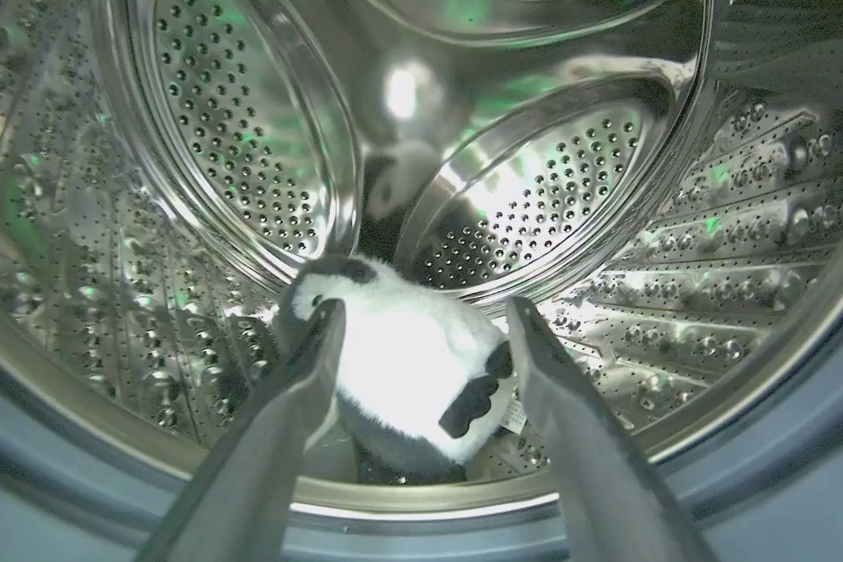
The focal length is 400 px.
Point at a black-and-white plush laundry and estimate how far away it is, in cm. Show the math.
Pixel: (407, 371)
Opposite edges: (354, 437), (426, 288)
Size in pixels = √((426 - 354)² + (437 - 288)²) = 165 px
True size ≈ 12.4 cm
Depth = focal length × true size / size in pixels = 400 × 12.4 / 165 = 30.1 cm
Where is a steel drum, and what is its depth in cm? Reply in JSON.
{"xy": [694, 239], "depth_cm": 33.7}
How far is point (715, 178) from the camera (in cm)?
33.1
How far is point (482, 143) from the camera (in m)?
0.409
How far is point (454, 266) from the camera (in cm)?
48.2
